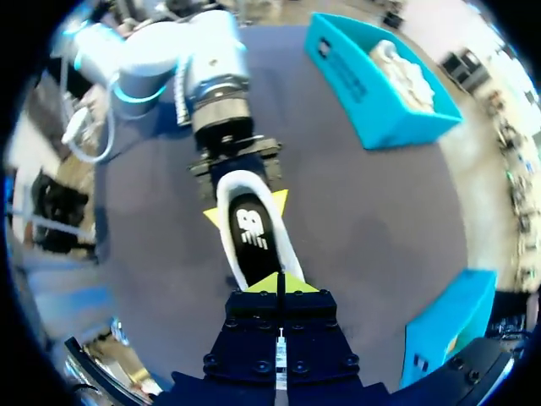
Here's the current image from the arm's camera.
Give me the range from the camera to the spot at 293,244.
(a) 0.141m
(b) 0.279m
b
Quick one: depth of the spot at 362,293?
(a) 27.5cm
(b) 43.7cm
a
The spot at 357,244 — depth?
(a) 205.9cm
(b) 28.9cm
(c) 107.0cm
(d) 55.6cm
b
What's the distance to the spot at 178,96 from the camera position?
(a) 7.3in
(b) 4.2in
a
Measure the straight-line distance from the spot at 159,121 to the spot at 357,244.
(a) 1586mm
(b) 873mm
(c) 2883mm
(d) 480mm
d
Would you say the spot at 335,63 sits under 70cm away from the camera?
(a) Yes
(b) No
a
